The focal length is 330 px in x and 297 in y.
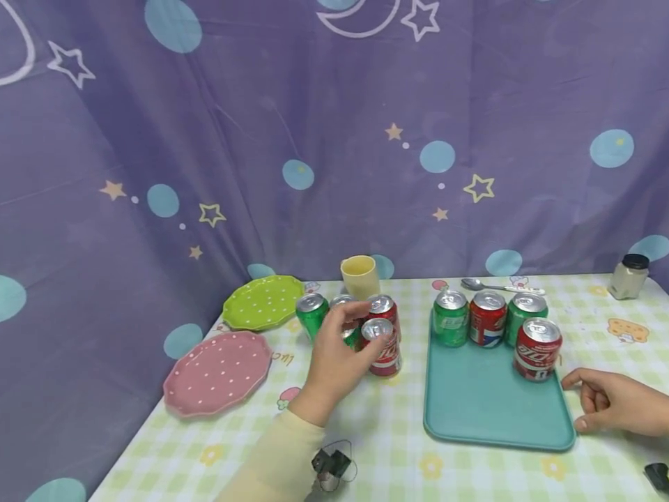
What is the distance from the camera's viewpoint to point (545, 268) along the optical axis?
2.366 feet

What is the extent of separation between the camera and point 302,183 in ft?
2.451

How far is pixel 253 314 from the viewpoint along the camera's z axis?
81.1 cm

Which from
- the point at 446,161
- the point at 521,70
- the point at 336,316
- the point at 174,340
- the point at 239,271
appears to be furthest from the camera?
the point at 239,271

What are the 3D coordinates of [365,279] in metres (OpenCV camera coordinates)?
(0.069, 0.071, 0.737)

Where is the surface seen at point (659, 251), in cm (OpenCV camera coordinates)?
(69.5, 0.1, 61.6)

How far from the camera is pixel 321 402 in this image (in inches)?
16.24

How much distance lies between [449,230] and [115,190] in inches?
25.24

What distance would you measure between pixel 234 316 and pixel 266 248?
19.5cm

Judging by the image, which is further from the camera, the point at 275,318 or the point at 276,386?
the point at 275,318

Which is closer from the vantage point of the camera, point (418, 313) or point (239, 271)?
point (418, 313)

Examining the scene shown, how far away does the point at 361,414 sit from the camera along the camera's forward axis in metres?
0.549

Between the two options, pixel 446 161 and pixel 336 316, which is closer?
pixel 336 316

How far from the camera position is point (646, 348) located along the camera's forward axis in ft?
1.698

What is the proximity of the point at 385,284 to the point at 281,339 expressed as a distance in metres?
0.280

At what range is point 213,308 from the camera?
84.7 centimetres

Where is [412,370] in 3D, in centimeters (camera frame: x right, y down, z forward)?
(14.1, 24.2, 59.1)

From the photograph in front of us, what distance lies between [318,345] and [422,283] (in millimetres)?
414

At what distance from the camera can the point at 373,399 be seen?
0.566 m

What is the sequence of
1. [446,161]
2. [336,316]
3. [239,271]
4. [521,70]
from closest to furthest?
[336,316]
[521,70]
[446,161]
[239,271]

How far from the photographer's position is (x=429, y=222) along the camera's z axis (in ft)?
2.461

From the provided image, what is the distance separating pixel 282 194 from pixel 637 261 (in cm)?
75.0

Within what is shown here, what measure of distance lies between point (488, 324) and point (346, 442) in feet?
1.035
